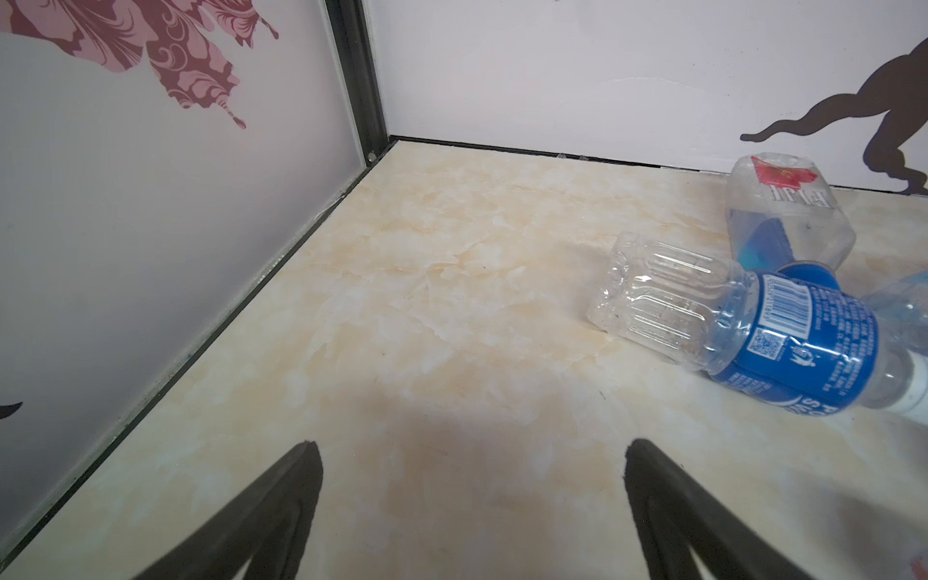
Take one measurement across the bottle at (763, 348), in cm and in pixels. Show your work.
Physical size ≈ 6.2 cm
Opposite edges: (750, 394), (785, 275)
Size in pixels = √((785 - 750)² + (394 - 275)²) = 124 px
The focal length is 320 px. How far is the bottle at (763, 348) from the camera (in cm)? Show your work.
Distance = focal length · physical size / size in pixels = 320 · 6.2 / 124 = 16.0 cm
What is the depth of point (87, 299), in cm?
21.0
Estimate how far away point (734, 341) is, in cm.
16.7
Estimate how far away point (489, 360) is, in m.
0.210
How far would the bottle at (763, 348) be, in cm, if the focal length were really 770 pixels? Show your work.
Distance = focal length · physical size / size in pixels = 770 · 6.2 / 124 = 38.5 cm
